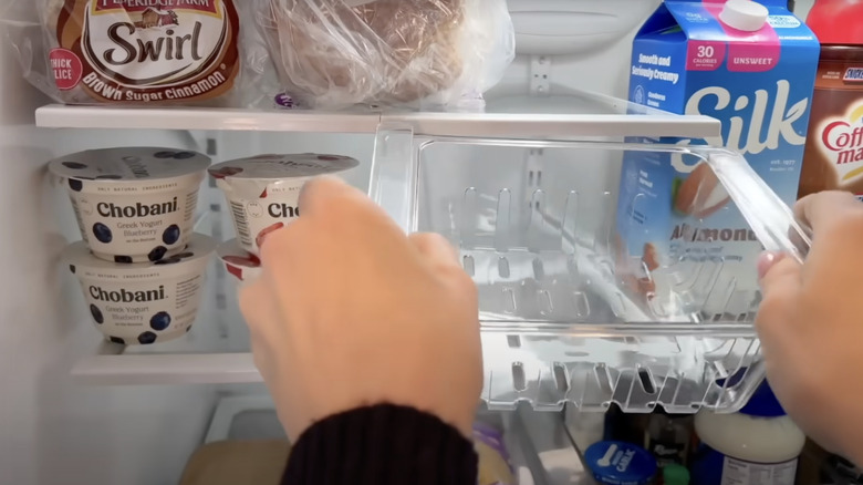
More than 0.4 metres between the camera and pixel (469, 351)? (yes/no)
Yes.
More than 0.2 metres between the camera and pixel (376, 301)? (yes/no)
Yes.
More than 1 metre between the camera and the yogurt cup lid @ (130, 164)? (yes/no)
No.
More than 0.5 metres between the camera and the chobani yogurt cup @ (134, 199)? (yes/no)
Yes.
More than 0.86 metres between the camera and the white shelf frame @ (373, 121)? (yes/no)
No.
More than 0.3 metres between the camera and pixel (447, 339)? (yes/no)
Yes.
